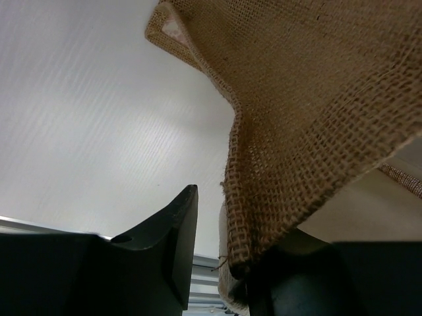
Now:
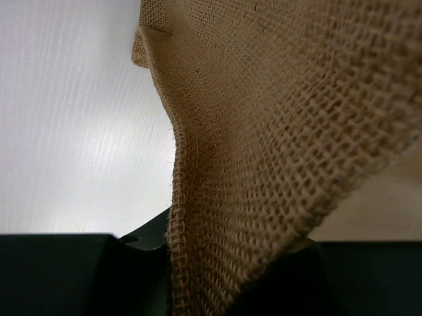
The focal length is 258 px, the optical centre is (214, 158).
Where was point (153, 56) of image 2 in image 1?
[188, 32]
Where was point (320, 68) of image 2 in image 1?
[389, 62]
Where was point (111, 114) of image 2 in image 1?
[109, 83]
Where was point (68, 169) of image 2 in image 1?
[47, 130]
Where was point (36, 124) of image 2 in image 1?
[24, 73]
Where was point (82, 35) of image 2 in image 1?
out of view
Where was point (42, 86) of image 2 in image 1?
[42, 34]
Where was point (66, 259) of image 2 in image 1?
on the gripper
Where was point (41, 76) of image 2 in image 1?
[45, 23]
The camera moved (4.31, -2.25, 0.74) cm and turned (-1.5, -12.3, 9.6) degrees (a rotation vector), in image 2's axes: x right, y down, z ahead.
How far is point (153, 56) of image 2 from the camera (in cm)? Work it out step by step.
Same point in image 1: (188, 32)
Lens distortion: small
Without the rotation = (188, 32) rotated by (1.5, 12.3, -9.6) degrees = (222, 26)
Disparity in x = 222 - 153 = 69 px
Pixels from centre = 222 - 214 = 8 px
Depth = (focal length · move right - pixels from centre · move ahead) / disparity = (258 · 4.31 - 8 · 0.74) / 69 = (1111.98 - 5.92) / 69 = 1106.06 / 69 = 16.0 cm
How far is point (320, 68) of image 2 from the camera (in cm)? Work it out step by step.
Same point in image 1: (389, 62)
Lens distortion: small
Without the rotation = (389, 62) rotated by (1.5, 12.3, -9.6) degrees = (463, -4)
Disparity in x = 463 - 320 = 143 px
Pixels from centre = 463 - 214 = 249 px
Depth = (focal length · move right - pixels from centre · move ahead) / disparity = (258 · 4.31 - 249 · 0.74) / 143 = (1111.98 - 184.26) / 143 = 927.72 / 143 = 6.5 cm
